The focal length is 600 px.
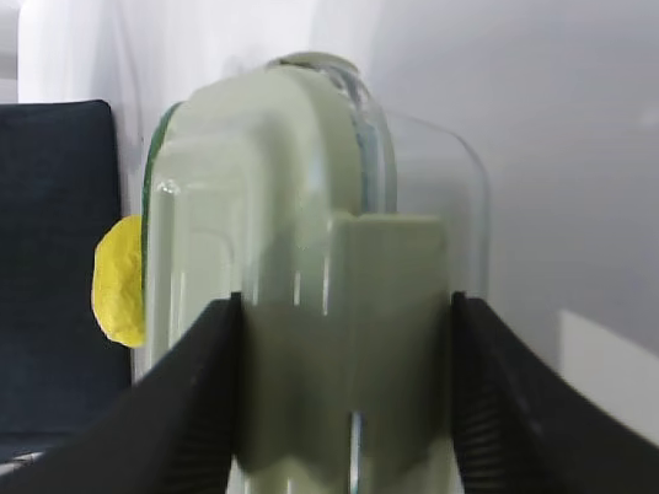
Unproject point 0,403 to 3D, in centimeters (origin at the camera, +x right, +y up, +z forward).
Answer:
(-19.5, -9.3, 37.6)

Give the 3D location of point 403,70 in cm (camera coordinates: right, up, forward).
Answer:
(2.2, 5.2, 17.4)

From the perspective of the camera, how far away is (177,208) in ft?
0.52

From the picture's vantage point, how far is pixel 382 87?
0.18 m

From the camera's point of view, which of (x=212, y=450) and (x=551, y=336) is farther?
(x=551, y=336)

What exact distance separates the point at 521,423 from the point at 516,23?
10.0 cm

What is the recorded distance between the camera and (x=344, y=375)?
102mm

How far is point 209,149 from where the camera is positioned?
0.452 feet

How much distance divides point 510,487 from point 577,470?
0.01 meters

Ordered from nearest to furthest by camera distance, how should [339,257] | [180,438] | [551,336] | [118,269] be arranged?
[180,438], [339,257], [551,336], [118,269]

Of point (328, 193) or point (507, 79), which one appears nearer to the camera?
point (328, 193)

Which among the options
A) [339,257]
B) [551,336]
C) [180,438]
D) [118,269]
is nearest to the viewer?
[180,438]

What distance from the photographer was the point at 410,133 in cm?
17.1

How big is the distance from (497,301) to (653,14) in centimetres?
7.3

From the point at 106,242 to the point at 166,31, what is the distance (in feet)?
0.42

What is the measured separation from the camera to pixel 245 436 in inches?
4.49

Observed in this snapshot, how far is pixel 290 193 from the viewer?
110 mm

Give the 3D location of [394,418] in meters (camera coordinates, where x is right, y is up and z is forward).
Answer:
(0.011, -0.029, 0.106)

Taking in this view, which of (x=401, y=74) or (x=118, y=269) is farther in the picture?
(x=118, y=269)

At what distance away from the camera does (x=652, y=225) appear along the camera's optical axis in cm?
11.6

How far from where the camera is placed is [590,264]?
128 mm

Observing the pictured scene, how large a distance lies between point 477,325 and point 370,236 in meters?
0.02

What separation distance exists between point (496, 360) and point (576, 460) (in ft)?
0.08
